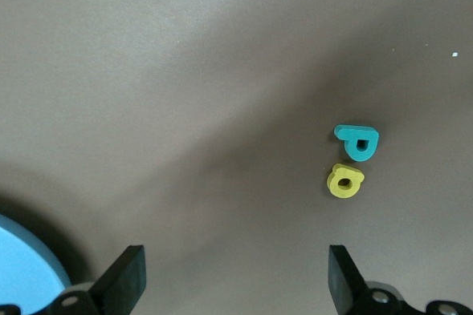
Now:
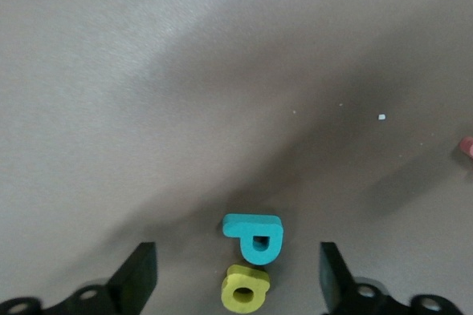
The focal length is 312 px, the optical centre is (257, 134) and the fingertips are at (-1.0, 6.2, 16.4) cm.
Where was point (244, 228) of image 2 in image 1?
[351, 134]
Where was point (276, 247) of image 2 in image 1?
[372, 148]
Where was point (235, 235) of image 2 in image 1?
[345, 138]
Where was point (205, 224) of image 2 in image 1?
[321, 132]
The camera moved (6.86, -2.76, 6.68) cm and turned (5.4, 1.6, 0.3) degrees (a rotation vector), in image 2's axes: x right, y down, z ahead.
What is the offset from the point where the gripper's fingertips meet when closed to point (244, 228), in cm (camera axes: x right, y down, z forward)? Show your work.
Match in image 1: (351, 134)
Lens distortion: small
Without the rotation = (351, 134) rotated by (-5.4, -1.6, -0.3) degrees = (342, 163)
Shift in x = 342 − 244 = 98 px
Pixels from centre = 342 − 257 = 85 px
Depth = (focal length × move right − pixels from centre × move ahead) ÷ shift = (312 × 6.86 − 85 × 6.68) ÷ 98 = (2140.32 − 567.8) ÷ 98 = 1572.52 ÷ 98 = 16.0 cm
Right of the camera = (x − centre x) × depth ÷ focal length = (244 − 257) × 16.0 ÷ 312 = -0.7 cm
Down from the camera = (y − centre y) × depth ÷ focal length = (228 − 134) × 16.0 ÷ 312 = 4.8 cm
Offset = (right, down, depth) − fingertips = (-0.7, 4.8, 16.0) − (-1.0, 6.2, 16.4) = (0.3, -1.4, -0.4) cm
Would the fingertips close on that exact spot? maybe
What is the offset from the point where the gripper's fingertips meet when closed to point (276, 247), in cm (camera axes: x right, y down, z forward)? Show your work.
Match in image 1: (372, 148)
Lens distortion: small
Without the rotation = (372, 148) rotated by (-5.4, -1.6, -0.3) degrees = (363, 177)
Shift in x = 363 − 276 = 87 px
Pixels from centre = 363 − 257 = 106 px
Depth = (focal length × move right − pixels from centre × move ahead) ÷ shift = (312 × 6.86 − 106 × 6.68) ÷ 87 = (2140.32 − 708.08) ÷ 87 = 1432.24 ÷ 87 = 16.5 cm
Right of the camera = (x − centre x) × depth ÷ focal length = (276 − 257) × 16.5 ÷ 312 = 1.0 cm
Down from the camera = (y − centre y) × depth ÷ focal length = (247 − 134) × 16.5 ÷ 312 = 6.0 cm
Offset = (right, down, depth) − fingertips = (1.0, 6.0, 16.5) − (-1.0, 6.2, 16.4) = (2.0, -0.2, 0.1) cm
Would the fingertips close on that exact spot? maybe
